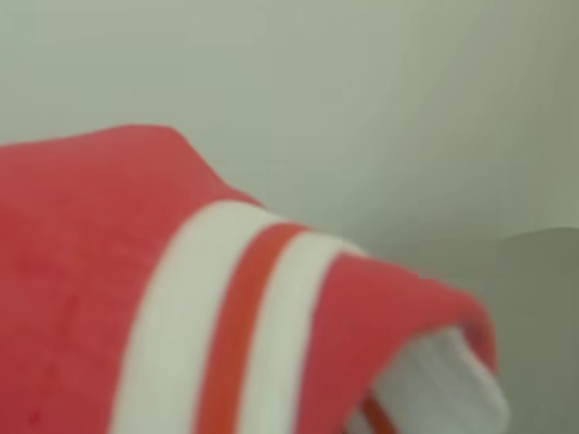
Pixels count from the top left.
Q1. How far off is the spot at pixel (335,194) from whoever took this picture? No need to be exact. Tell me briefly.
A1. Depth: 97 cm.

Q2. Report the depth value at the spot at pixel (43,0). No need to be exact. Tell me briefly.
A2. Around 58 cm.

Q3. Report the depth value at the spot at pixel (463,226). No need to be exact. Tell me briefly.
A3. Estimated at 120 cm.

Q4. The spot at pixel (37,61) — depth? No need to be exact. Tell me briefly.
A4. Around 61 cm.

